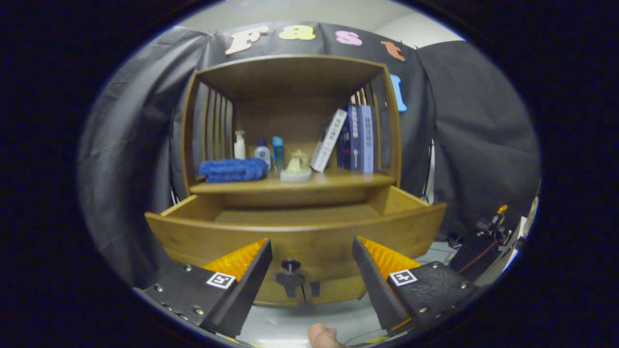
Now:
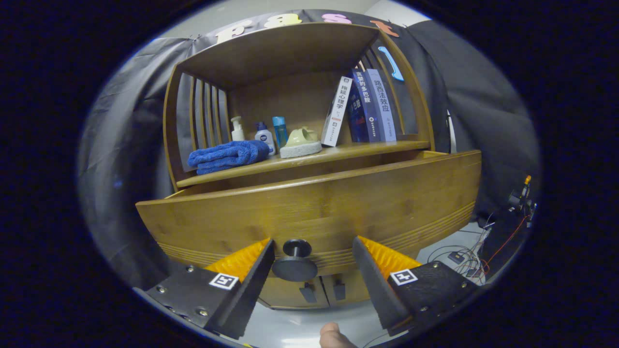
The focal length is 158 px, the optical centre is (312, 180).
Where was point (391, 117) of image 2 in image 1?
[372, 152]
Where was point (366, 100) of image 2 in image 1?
[354, 135]
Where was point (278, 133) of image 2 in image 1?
[276, 152]
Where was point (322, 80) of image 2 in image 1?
[320, 106]
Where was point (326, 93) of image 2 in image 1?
[322, 119]
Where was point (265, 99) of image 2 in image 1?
[268, 116]
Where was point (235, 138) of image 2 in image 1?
[237, 150]
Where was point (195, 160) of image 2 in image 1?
[207, 170]
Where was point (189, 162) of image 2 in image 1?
[201, 171]
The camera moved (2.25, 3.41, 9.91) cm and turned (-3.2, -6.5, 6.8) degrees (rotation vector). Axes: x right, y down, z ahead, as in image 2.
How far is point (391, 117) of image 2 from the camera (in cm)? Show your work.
In image 1: (372, 152)
Lens distortion: too large to triangulate
Depth ≈ 34.9 cm
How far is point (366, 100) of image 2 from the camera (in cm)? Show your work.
In image 1: (354, 135)
Lens distortion: too large to triangulate
Depth ≈ 36.5 cm
